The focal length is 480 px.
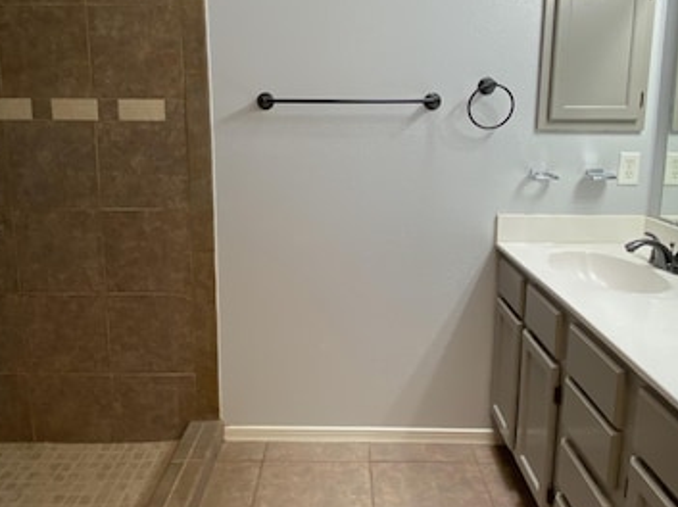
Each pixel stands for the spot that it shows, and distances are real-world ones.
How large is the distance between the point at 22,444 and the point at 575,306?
7.19 ft

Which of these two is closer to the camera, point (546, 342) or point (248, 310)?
point (546, 342)

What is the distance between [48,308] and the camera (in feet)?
6.44

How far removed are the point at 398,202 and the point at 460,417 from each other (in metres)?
0.95

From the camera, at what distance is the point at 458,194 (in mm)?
1872

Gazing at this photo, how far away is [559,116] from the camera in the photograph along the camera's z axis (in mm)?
1761

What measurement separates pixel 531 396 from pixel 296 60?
144 centimetres

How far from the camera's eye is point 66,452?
2.08m

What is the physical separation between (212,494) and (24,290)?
107 cm

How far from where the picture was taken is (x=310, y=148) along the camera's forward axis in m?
1.83

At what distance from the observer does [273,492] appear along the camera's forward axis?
1895 millimetres

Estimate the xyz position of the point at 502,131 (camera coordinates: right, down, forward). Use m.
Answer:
(0.63, -0.48, 1.80)

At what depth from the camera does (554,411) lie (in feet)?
4.95

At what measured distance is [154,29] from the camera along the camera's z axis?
1.69m

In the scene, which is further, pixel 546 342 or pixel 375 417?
pixel 375 417

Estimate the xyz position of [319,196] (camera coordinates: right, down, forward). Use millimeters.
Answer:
(-76, -238, 1879)

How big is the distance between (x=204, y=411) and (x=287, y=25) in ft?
5.21

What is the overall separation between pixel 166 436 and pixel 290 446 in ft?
1.72

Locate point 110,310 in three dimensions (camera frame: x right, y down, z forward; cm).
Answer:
(-91, 21, 197)

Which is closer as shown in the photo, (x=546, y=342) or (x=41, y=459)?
(x=546, y=342)

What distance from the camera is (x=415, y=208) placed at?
189cm
